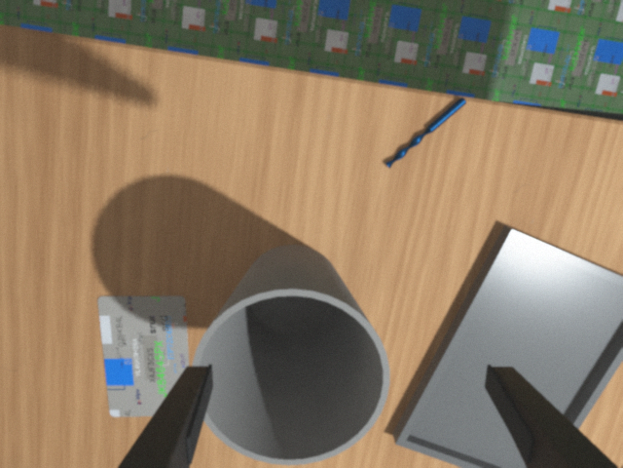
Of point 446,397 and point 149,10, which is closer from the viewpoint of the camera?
point 446,397

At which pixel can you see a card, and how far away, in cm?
(142, 350), 34.0 cm

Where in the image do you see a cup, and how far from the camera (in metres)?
[293,362], 0.309 metres

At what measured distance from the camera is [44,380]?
344 mm

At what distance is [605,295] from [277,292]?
23.2 centimetres

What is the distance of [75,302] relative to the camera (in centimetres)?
33.0

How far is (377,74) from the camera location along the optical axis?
1140 millimetres

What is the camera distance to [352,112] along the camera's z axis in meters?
0.303

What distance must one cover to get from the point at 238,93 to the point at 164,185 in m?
0.069

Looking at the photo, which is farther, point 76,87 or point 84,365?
point 84,365

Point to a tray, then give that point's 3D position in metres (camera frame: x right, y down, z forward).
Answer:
[528,331], at (0.139, 0.062, 0.341)

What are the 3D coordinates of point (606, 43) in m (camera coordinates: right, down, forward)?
(0.633, -0.408, 1.136)

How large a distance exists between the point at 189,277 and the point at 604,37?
3.797 ft

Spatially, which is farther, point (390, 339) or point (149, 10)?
point (149, 10)

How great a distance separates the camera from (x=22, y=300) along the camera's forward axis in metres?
0.329

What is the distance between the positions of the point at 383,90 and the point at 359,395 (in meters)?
0.166

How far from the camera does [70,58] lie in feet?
0.954

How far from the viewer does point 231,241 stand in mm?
322

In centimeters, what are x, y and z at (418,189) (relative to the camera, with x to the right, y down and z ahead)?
(6.4, -2.6, 31.7)

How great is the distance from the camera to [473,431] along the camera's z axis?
36.1 cm
